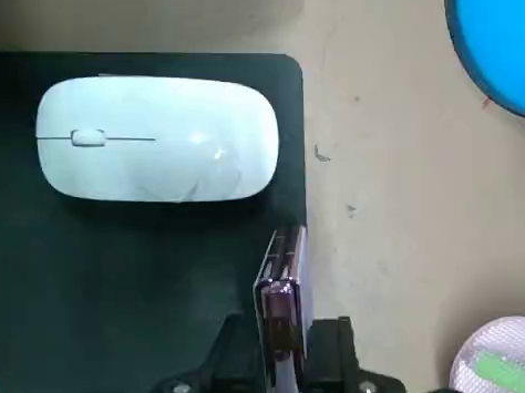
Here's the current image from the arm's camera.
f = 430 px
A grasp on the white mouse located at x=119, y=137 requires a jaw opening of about 5.6cm.
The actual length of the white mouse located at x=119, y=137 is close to 10.9cm.
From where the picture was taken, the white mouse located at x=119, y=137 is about 19.3cm away.
